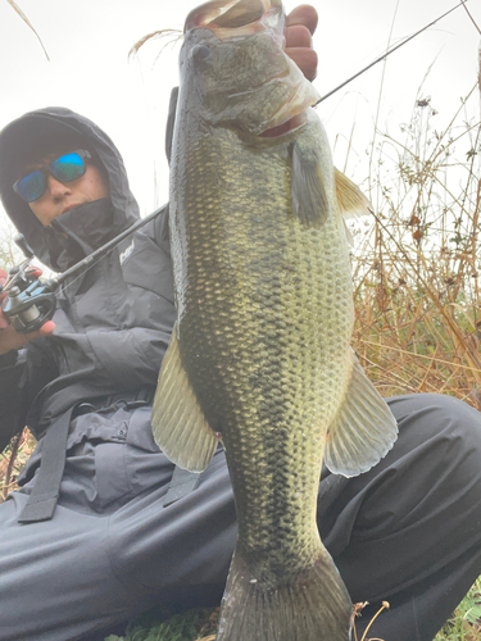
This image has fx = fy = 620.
**Question:** How long is the blue mirrored sunglasses at its longest point? (in cm)
**Answer:** Approximately 13.2 cm.

**Question:** Estimate depth: the blue mirrored sunglasses. (in cm)
**Answer:** Approximately 96.5 cm.

